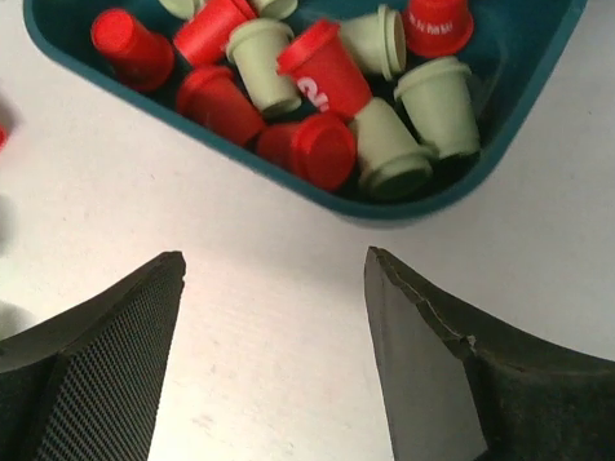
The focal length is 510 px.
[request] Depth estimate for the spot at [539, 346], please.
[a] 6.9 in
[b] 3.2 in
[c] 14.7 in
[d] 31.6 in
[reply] [b] 3.2 in
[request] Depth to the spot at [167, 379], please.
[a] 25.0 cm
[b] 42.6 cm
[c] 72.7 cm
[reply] [a] 25.0 cm
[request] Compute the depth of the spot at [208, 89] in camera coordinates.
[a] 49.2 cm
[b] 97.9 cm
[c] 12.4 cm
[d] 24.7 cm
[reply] [d] 24.7 cm
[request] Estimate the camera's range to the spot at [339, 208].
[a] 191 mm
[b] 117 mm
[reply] [a] 191 mm
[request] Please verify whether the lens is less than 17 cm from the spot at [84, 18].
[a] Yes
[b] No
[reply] [b] No
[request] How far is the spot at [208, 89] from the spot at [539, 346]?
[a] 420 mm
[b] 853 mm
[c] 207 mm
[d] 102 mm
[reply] [c] 207 mm
